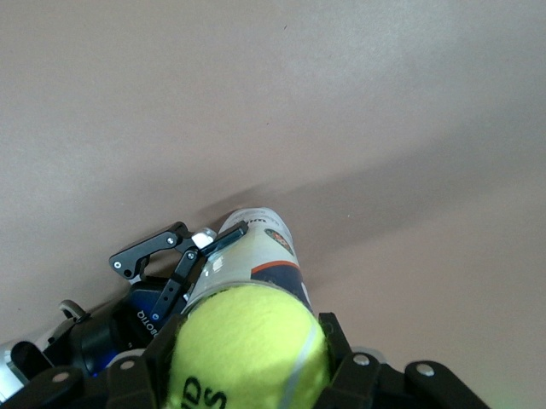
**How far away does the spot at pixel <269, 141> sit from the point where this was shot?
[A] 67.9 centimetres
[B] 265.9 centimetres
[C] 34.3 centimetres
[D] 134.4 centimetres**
[C] 34.3 centimetres

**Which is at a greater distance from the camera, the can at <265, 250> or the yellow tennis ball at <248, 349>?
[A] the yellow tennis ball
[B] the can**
[B] the can

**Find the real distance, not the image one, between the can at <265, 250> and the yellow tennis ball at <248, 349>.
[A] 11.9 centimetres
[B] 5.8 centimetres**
[A] 11.9 centimetres

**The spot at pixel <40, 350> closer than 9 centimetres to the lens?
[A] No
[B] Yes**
[A] No

